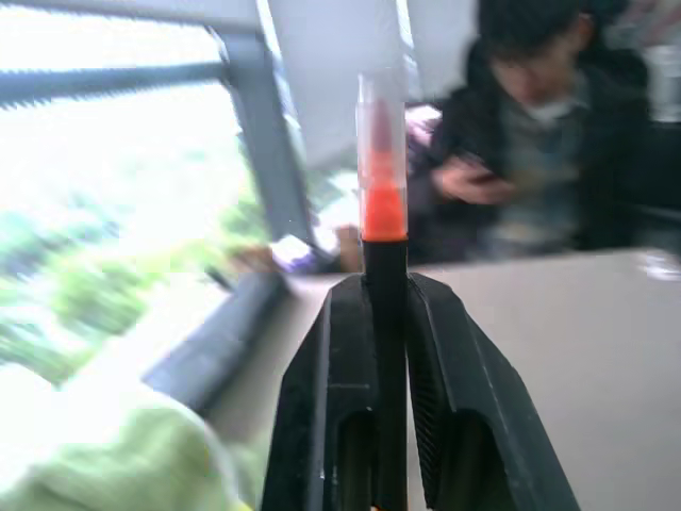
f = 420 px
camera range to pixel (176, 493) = 31cm.
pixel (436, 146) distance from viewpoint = 92cm.
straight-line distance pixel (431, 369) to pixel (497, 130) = 91cm.
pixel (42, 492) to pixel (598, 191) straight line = 98cm.
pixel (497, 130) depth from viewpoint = 87cm.
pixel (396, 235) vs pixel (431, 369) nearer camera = Pixel (431, 369).
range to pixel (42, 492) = 28cm.
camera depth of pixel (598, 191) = 87cm.
